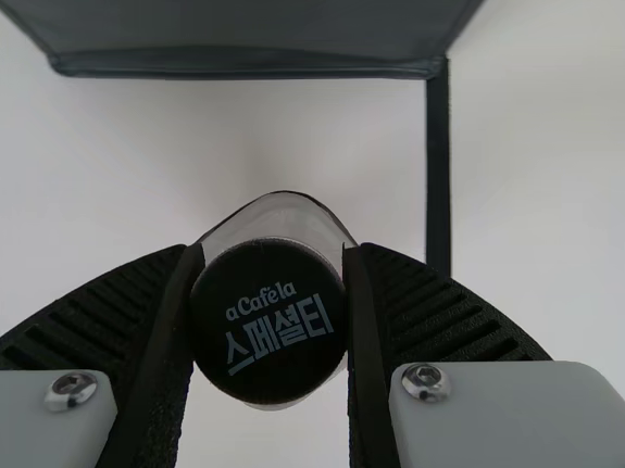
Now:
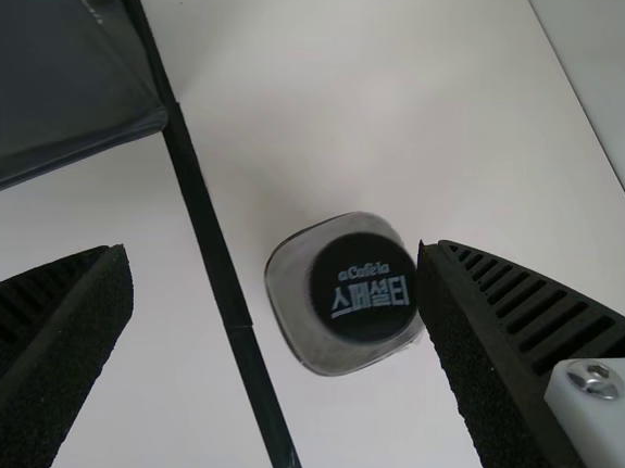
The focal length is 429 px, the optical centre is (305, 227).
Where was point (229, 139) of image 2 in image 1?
[486, 112]
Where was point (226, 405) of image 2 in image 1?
hidden
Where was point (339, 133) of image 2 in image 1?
[590, 144]
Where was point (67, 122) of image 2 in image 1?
[374, 41]
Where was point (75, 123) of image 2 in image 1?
[377, 44]
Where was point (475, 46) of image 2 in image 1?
out of view
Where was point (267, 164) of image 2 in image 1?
[513, 148]
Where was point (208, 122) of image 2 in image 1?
[471, 88]
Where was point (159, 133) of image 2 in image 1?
[423, 81]
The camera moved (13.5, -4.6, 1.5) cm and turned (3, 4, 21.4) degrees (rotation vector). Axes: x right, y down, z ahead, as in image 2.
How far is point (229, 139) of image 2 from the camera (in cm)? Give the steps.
Same point in image 1: (486, 112)
Lens distortion: small
Corrected for the turn = (486, 112) rotated by (-3, -4, -21.4) degrees = (402, 87)
Disparity in x = 402 - 229 = 173 px
Pixels from centre = 402 - 305 = 97 px
Depth = (focal length × move right - pixels from centre × move ahead) / disparity = (429 × 13.5 - 97 × 1.5) / 173 = (5791.5 - 145.5) / 173 = 5646 / 173 = 32.6 cm
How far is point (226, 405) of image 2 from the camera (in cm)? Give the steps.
Same point in image 1: hidden, so can't triangulate
Depth by eye ≈ 29.1 cm
